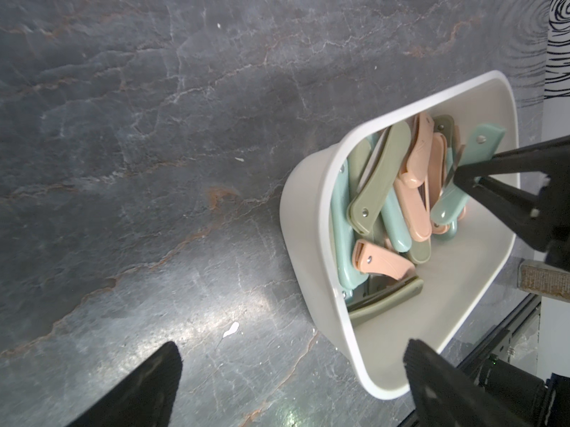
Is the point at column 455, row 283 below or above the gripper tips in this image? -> above
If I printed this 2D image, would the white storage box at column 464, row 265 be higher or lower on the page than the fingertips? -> higher
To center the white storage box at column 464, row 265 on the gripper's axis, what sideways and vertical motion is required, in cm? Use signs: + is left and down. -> [-16.8, 5.7]
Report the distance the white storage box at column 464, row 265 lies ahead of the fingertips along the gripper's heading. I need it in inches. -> 4.9
